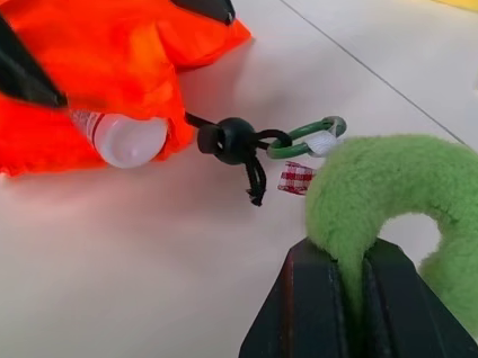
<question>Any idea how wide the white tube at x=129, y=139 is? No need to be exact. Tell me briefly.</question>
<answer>About 3 centimetres across.</answer>
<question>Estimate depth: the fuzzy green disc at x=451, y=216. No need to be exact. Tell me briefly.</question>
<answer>Estimated at 9 centimetres.</answer>
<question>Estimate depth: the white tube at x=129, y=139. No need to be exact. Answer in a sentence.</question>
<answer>The depth is 20 centimetres.</answer>
